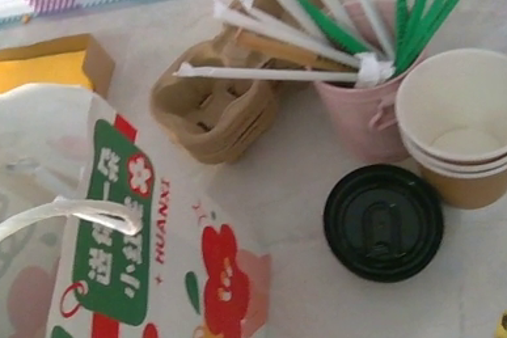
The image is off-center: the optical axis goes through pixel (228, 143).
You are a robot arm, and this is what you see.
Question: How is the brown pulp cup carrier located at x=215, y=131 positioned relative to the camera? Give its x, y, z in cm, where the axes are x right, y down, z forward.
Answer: (-1.1, -1.0, 45.3)

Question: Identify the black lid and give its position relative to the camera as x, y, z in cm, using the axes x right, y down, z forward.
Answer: (12.5, 6.1, 41.2)

